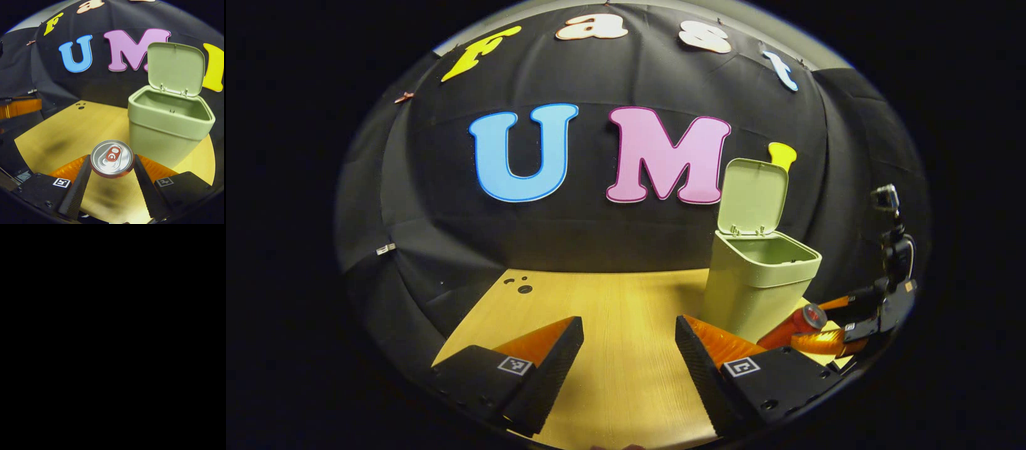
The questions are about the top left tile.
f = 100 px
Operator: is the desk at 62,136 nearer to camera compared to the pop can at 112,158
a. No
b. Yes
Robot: a
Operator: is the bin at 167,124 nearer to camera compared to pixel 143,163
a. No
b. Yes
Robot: a
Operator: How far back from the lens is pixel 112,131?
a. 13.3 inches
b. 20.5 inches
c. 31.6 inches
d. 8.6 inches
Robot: b
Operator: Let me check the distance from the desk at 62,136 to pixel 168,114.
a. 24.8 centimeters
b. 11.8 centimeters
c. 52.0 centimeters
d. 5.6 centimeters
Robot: c
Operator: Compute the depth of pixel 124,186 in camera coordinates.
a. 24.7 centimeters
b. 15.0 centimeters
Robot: a
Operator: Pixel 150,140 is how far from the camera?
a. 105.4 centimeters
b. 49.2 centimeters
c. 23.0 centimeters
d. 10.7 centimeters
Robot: c
